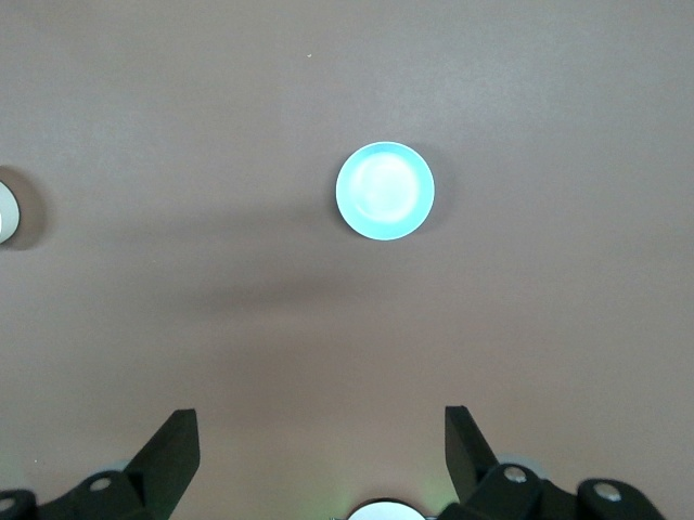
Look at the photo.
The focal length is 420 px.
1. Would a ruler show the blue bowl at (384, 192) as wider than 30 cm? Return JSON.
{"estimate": false}
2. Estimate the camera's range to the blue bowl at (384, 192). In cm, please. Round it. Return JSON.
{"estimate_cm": 55}
